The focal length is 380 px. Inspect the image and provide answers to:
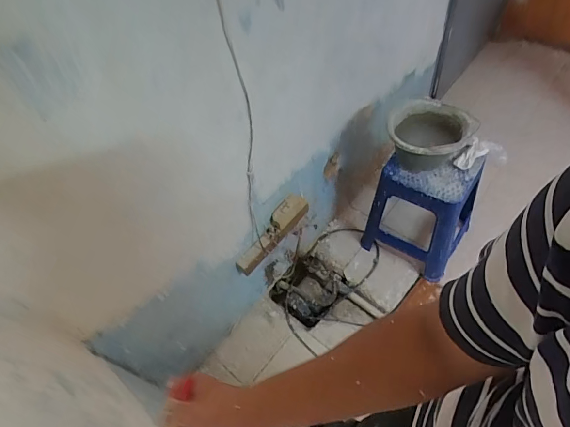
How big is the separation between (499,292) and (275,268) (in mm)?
1227

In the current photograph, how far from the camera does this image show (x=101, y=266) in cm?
87.6

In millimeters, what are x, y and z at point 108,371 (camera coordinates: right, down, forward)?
(-418, 375, 910)

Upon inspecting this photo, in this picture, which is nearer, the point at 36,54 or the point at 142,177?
the point at 36,54

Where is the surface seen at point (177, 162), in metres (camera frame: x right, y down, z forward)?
(-0.266, -0.125, 0.949)

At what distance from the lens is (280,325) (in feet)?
4.83

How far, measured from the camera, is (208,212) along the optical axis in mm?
1068

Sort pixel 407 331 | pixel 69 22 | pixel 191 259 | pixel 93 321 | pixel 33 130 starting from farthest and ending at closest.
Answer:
pixel 191 259
pixel 93 321
pixel 33 130
pixel 69 22
pixel 407 331

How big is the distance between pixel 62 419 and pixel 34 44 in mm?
524

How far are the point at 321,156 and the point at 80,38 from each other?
88.3 centimetres

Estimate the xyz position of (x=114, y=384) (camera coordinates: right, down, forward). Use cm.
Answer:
(-38.4, 38.5, 86.7)

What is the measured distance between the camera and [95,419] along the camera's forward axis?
625 millimetres

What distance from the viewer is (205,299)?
1213 millimetres

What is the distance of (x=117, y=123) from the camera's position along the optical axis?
2.558ft

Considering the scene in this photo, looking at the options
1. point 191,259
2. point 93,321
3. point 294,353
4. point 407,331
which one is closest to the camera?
point 407,331

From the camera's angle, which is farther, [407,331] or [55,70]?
[55,70]

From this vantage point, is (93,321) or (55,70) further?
(93,321)

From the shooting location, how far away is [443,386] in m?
0.40

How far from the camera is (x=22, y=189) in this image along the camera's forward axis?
0.65m

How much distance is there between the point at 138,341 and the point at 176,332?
0.14 m

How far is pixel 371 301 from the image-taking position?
4.955 feet

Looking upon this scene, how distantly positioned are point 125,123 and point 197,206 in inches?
12.10

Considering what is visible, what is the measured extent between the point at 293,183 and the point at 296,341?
23.58 inches
